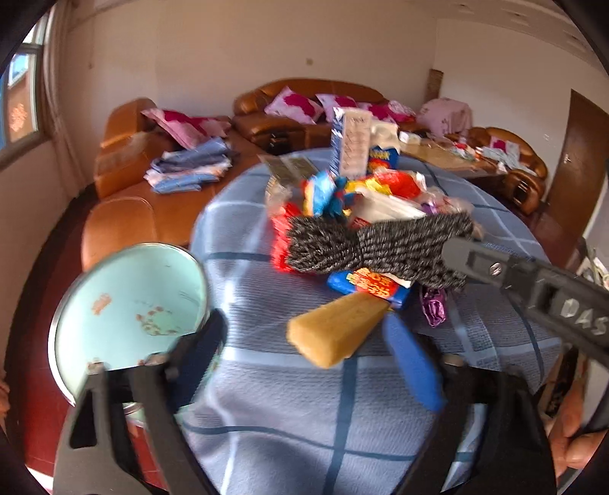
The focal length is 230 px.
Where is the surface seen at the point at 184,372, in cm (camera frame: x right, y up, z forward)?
(-4.3, -4.4, 6.9)

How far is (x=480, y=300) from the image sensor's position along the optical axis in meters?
0.195

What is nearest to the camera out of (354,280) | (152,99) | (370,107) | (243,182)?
(354,280)

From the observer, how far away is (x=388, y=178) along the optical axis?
27.5cm

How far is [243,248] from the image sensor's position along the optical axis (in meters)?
0.238

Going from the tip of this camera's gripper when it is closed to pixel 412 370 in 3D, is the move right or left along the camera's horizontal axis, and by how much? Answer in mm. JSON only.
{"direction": "right", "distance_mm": 46}

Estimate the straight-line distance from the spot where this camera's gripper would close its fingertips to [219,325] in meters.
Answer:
0.050

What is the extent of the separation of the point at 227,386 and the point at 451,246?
173 mm

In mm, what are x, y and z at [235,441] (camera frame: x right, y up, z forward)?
(-68, -186, 164)

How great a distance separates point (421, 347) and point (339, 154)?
0.335m

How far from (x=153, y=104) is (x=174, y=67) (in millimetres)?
794

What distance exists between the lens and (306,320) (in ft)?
0.425

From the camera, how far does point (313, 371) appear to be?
0.144m

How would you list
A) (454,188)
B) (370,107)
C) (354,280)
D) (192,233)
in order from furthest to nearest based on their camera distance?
1. (370,107)
2. (192,233)
3. (454,188)
4. (354,280)

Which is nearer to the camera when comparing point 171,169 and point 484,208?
point 484,208

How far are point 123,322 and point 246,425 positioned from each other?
249mm

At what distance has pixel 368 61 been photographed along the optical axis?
2.394 meters

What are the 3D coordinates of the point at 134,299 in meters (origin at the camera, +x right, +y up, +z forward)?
(-0.257, -0.075, 0.282)

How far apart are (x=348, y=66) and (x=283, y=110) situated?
1.448 meters

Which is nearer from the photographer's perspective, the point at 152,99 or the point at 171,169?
the point at 171,169

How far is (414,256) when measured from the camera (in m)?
0.127

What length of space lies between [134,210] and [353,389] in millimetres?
954

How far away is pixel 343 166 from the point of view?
368 millimetres

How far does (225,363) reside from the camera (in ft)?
0.487

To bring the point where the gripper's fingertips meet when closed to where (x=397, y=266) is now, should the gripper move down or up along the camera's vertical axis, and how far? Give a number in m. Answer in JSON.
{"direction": "up", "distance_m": 0.025}

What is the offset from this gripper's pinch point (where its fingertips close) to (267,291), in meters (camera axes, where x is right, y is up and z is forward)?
(-0.030, 0.001, 0.060)

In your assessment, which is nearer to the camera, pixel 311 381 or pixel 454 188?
pixel 311 381
